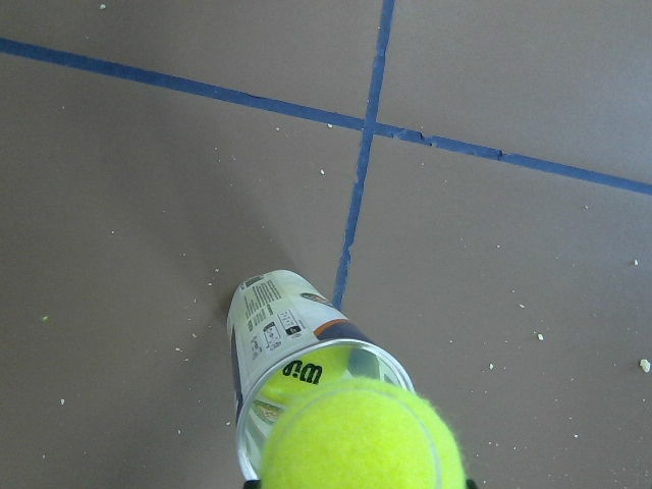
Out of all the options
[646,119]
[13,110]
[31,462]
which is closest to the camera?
[13,110]

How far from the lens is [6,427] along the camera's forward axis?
36.1cm

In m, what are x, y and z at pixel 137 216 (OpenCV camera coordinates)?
(-0.146, -0.023, 0.364)

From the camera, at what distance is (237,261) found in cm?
38.5

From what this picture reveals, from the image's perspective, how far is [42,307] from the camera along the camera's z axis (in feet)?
1.170

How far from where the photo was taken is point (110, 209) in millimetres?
360

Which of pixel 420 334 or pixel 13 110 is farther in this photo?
pixel 420 334

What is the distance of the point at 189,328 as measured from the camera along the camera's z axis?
0.383 metres

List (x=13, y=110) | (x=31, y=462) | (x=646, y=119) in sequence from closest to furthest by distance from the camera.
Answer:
(x=13, y=110), (x=31, y=462), (x=646, y=119)

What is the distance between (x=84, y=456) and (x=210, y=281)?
172mm

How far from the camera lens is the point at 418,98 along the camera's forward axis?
0.403 m

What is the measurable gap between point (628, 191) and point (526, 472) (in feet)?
0.974

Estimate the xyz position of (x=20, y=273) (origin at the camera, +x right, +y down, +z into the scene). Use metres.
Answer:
(-0.227, 0.020, 0.351)

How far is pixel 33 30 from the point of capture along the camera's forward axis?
33.5cm

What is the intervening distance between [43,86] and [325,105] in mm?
209

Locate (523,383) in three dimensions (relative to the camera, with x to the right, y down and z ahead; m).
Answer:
(0.192, 0.134, 0.460)

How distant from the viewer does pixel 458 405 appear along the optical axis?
447mm

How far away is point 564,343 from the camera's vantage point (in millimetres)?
466

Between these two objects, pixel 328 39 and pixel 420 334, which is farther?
pixel 420 334

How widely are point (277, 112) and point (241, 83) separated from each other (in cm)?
3.5

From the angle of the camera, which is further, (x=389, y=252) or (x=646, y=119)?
(x=646, y=119)

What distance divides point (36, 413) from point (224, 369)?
145 millimetres

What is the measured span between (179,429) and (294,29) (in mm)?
338
